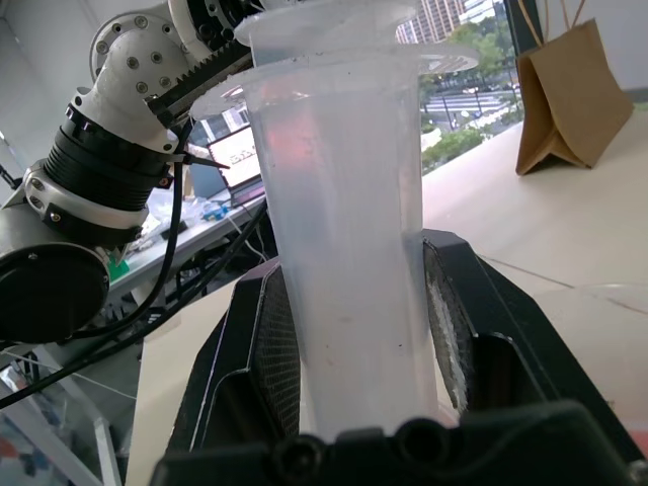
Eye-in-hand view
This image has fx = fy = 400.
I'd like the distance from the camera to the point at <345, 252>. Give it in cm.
Approx. 8.2 centimetres
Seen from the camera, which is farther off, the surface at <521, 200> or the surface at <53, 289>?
The surface at <521, 200>
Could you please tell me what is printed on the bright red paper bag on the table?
The paper bag on the table is plain brown rather than bright red, and no print is visible on it.
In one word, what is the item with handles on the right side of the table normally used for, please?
Carrying
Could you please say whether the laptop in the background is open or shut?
The laptop in the background is open, with its screen lit.
